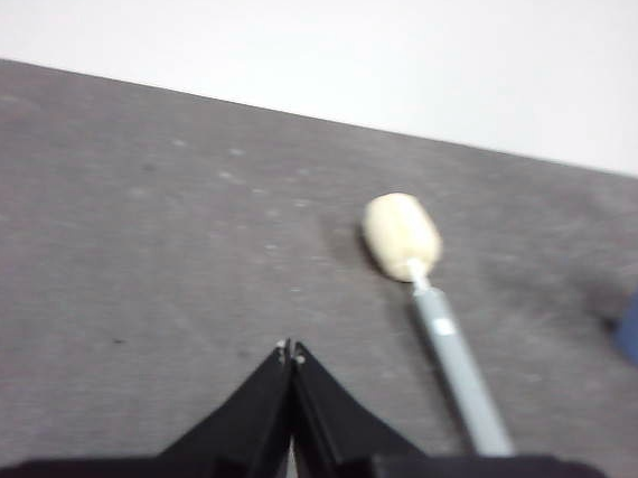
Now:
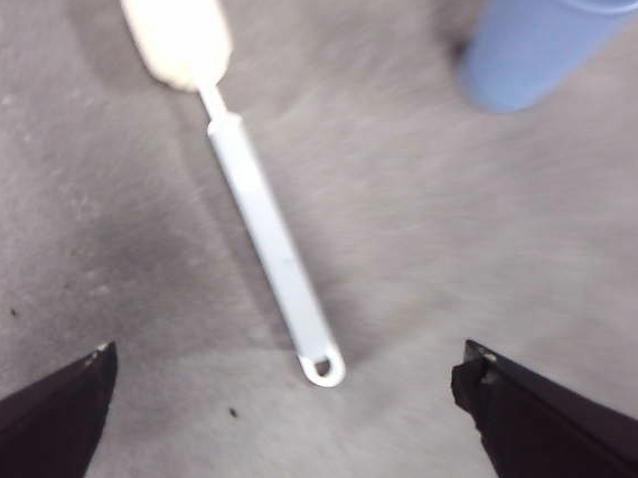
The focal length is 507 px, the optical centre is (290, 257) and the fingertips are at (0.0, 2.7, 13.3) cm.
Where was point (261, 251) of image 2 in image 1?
[453, 378]
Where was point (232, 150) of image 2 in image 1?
[433, 309]
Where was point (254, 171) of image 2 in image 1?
[450, 327]
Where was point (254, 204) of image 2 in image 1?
[449, 346]
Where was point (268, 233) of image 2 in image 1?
[459, 368]
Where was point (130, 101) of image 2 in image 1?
[352, 272]
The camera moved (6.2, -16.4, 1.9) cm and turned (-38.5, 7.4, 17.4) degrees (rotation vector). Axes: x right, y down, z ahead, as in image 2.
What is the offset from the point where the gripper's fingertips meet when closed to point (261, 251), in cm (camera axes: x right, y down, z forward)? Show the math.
Match in image 1: (453, 378)
Lens distortion: small
Without the rotation = (453, 378) rotated by (38.5, -7.4, -17.4) degrees = (369, -24)
Parallax in y = -24 - 251 = -275 px
Pixels from centre = -24 - 257 = -281 px
Depth = (focal length * move down - pixels from centre * move ahead) / parallax = (507 * (-16.4) - (-281) * 1.9) / (-275) = (-8314.8 - (-533.9)) / (-275) = -7780.9 / (-275) = 28.3 cm
Right of the camera = (x - centre x) * depth / focal length = (261 - 290) * 28.3 / 507 = -1.6 cm
Down from the camera = (y - centre y) * depth / focal length = (251 - 257) * 28.3 / 507 = -0.3 cm
Offset = (right, down, depth) - fingertips = (-1.6, -0.3, 28.3) - (0.0, 2.7, 13.3) = (-1.6, -3.0, 15.0) cm
Between the fingers? no
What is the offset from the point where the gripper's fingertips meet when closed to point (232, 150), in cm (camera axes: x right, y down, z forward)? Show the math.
Match in image 1: (433, 309)
Lens distortion: small
Without the rotation = (433, 309) rotated by (38.5, -7.4, -17.4) degrees = (336, -106)
Parallax in y = -106 - 150 = -256 px
Pixels from centre = -106 - 257 = -363 px
Depth = (focal length * move down - pixels from centre * move ahead) / parallax = (507 * (-16.4) - (-363) * 1.9) / (-256) = (-8314.8 - (-689.7)) / (-256) = -7625.1 / (-256) = 29.8 cm
Right of the camera = (x - centre x) * depth / focal length = (232 - 290) * 29.8 / 507 = -3.4 cm
Down from the camera = (y - centre y) * depth / focal length = (150 - 257) * 29.8 / 507 = -6.3 cm
Offset = (right, down, depth) - fingertips = (-3.4, -6.3, 29.8) - (0.0, 2.7, 13.3) = (-3.4, -9.0, 16.5) cm
Between the fingers? no
